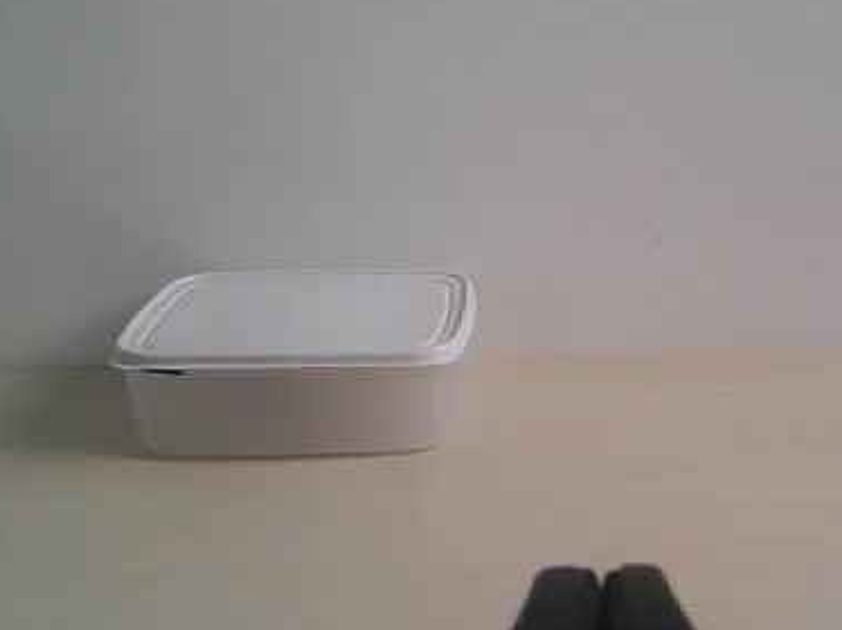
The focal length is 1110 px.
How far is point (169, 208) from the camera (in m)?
0.659
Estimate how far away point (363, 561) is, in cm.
51.5
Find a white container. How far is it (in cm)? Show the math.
Position in the image: (257, 361)
Endpoints: (113, 363), (462, 363)
Size in pixels = 462 − 113 = 349 px
Real size ≈ 17.8 cm
Depth = focal length × real size ÷ size in pixels = 1110 × 17.8 ÷ 349 = 56.6 cm
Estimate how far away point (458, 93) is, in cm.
63.7
